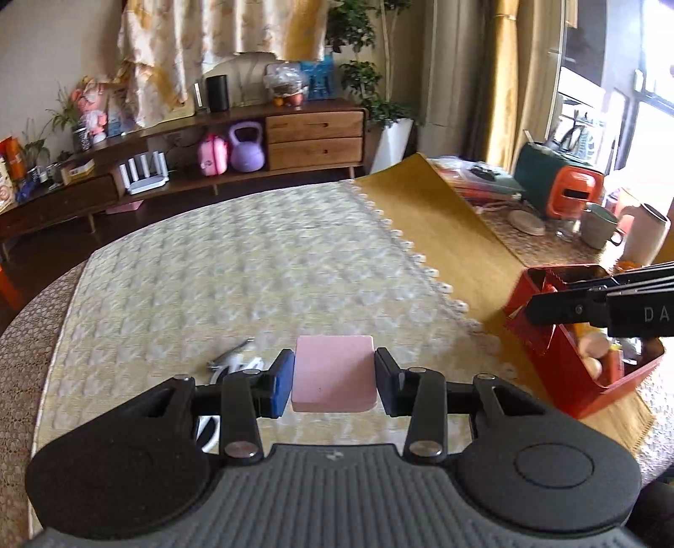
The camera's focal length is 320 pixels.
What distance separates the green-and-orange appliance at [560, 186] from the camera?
0.500 m.
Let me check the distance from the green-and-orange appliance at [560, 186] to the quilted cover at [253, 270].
0.606 m.
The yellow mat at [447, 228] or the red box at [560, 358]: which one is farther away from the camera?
The yellow mat.
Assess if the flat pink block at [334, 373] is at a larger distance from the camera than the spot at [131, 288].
Nope.
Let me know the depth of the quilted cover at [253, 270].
0.424 m.
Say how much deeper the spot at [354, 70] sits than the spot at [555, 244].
0.973 m.
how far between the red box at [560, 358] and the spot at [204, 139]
1.697 m.
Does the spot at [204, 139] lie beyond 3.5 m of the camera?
Nope.
